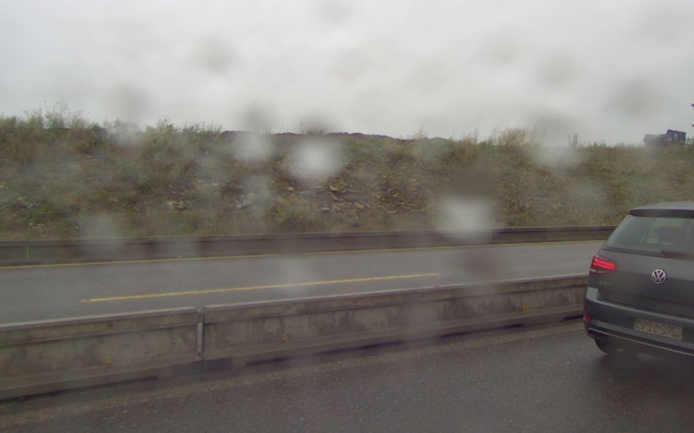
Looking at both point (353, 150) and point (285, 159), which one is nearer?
point (285, 159)

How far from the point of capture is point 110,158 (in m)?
20.0

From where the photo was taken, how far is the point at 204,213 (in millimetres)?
19482

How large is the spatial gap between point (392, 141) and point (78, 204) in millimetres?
15911

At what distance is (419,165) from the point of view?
27.9 m

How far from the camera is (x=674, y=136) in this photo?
46906mm

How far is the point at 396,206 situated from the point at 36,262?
15.8 meters

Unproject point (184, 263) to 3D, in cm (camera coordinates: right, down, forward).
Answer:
(-306, 85, 1053)

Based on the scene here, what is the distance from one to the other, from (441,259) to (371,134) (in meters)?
18.1

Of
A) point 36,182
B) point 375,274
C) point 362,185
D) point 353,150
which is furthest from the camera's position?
point 353,150

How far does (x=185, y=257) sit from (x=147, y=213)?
285 inches

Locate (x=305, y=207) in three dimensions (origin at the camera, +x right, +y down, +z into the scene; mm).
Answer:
(-1407, -303, 18961)

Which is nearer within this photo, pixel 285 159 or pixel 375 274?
pixel 375 274

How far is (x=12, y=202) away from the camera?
660 inches

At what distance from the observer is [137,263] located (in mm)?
10414

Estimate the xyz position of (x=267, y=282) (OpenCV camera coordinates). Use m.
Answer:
(-1.25, 0.98, 8.78)

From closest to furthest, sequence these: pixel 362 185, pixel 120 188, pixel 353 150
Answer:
1. pixel 120 188
2. pixel 362 185
3. pixel 353 150

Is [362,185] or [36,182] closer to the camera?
[36,182]

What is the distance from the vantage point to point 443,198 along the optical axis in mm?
25424

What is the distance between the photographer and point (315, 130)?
1069 inches

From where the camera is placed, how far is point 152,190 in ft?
64.4

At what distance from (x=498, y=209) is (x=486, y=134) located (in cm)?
1141

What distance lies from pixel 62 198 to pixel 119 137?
4.25 m
